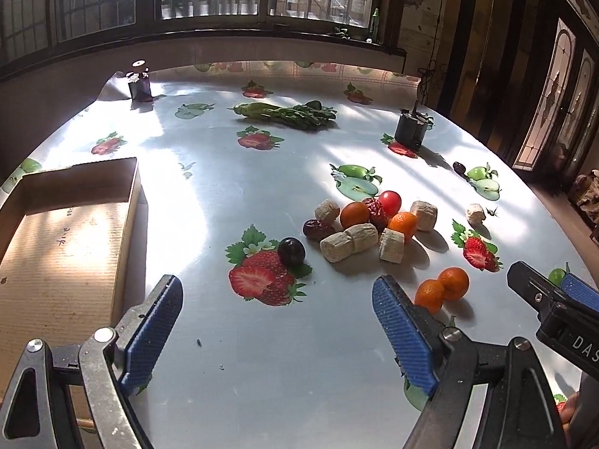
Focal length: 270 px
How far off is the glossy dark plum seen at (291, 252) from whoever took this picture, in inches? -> Approximately 9.6 inches.
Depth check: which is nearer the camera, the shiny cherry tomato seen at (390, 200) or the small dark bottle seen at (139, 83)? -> Should be the shiny cherry tomato.
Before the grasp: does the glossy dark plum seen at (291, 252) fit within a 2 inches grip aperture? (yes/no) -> Yes.
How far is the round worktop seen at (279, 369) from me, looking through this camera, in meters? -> Somewhere near 0.174 meters.
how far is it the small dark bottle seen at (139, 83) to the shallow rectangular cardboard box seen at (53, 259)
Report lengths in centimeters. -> I get 51.3 centimeters.
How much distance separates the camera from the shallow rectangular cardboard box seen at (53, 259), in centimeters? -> Depth: 21.6 centimeters.
